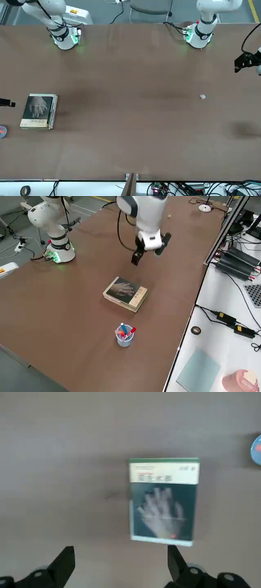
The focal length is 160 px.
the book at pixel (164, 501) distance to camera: 41.7 centimeters
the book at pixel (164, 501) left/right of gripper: right
